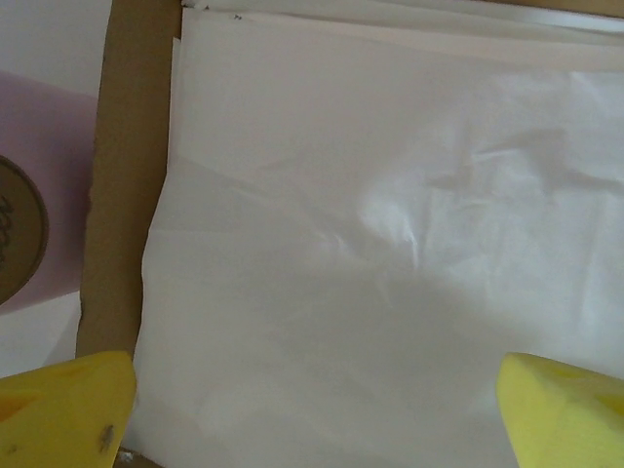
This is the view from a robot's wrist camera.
Q: As seen in the photo, which lies farther from the camera: point (559, 159) or point (356, 451)?
A: Point (356, 451), I'd say.
Q: How far off is point (17, 287) from whoever took this picture?
A: Around 13.6 cm.
Q: How far back from the lens is point (82, 442)?
A: Close to 7.5 cm.
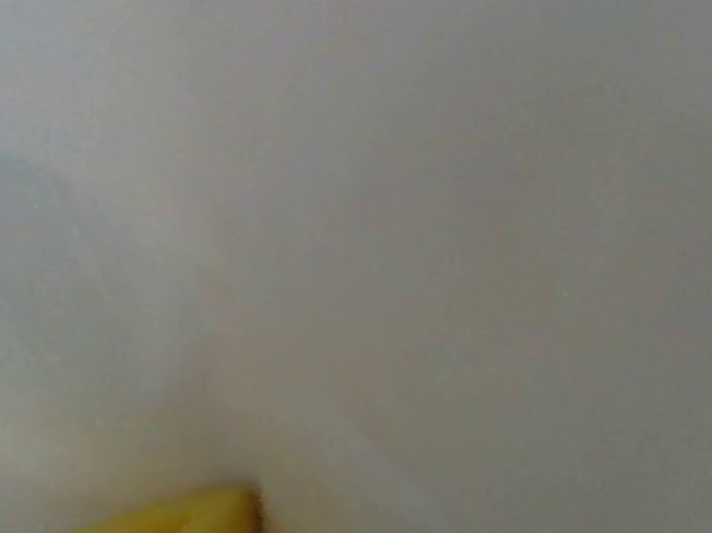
Q: How far off is point (343, 365) from whoever took this picture?
A: Around 7.5 cm.
Q: How far back from the lens is point (694, 323)?
A: Close to 6.7 cm.
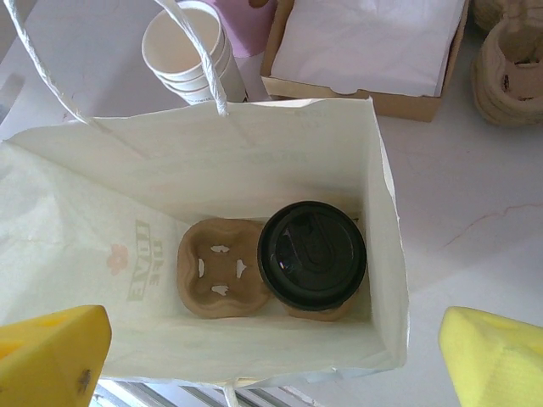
Q: How far off is point (495, 295) from whoever took this picture?
A: Around 34.4 cm.
Q: How far back from the lens is point (299, 264)?
A: Close to 25.5 cm.
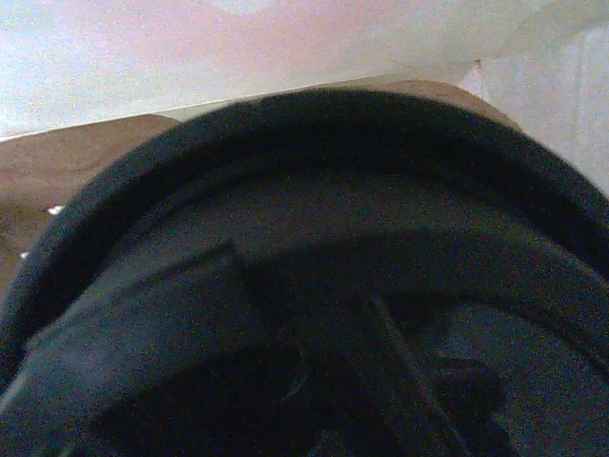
Q: How far off is point (164, 89) from whoever took this picture?
A: Around 16.2 cm.
Q: How far back from the lens is point (225, 21)?
A: Close to 15.1 cm.
